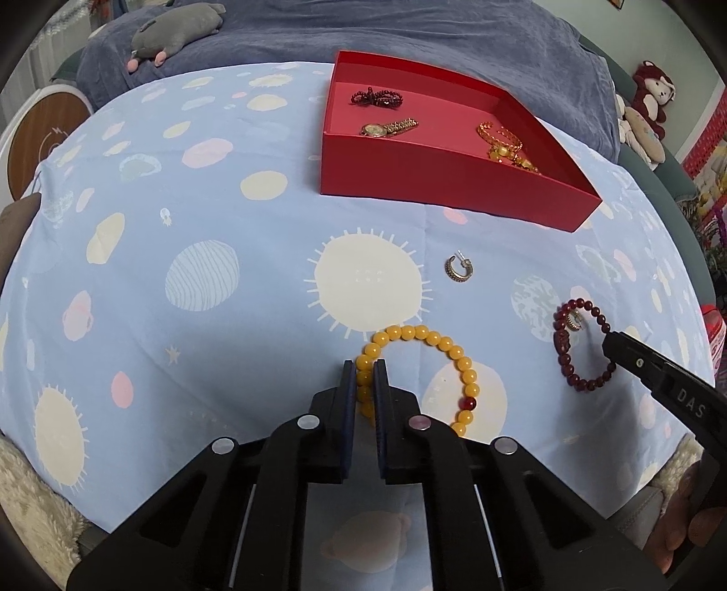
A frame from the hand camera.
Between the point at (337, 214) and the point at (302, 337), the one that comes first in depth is the point at (302, 337).
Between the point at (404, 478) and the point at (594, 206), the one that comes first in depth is the point at (404, 478).
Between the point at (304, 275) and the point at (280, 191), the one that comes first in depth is the point at (304, 275).
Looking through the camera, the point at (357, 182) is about 171 mm away.
